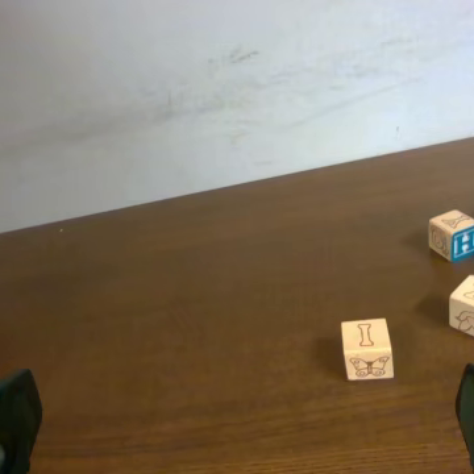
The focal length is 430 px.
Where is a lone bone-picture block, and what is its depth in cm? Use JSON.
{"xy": [368, 349], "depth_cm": 27.3}
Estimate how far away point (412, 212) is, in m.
0.455
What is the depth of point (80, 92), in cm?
57.1
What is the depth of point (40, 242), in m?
0.618
